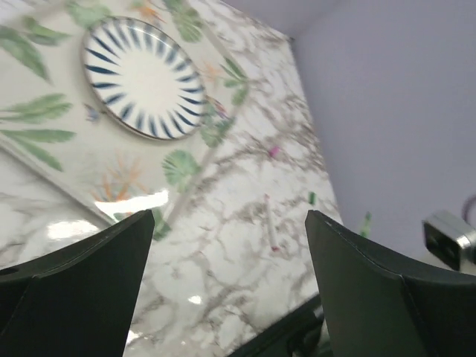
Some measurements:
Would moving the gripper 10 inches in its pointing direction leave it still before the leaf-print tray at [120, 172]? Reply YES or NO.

NO

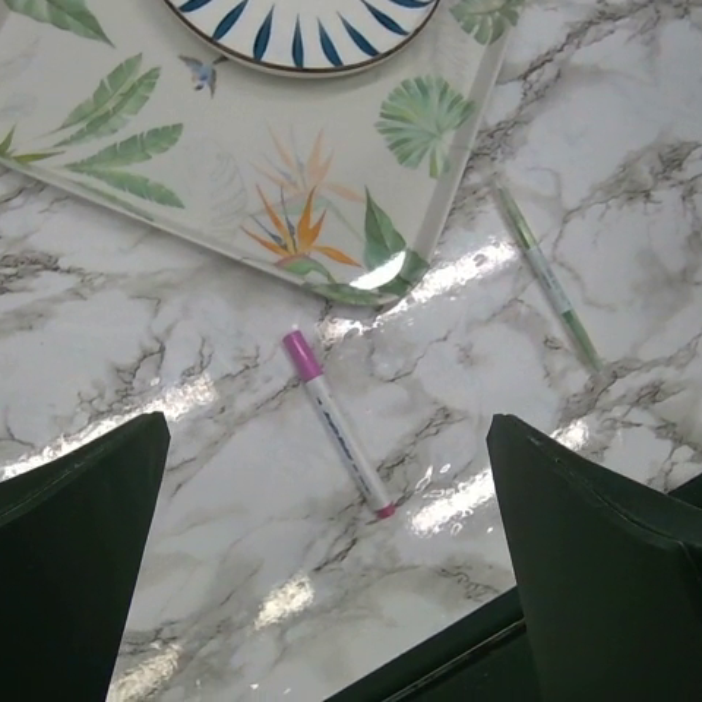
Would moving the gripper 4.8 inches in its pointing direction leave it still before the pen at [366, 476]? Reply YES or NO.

NO

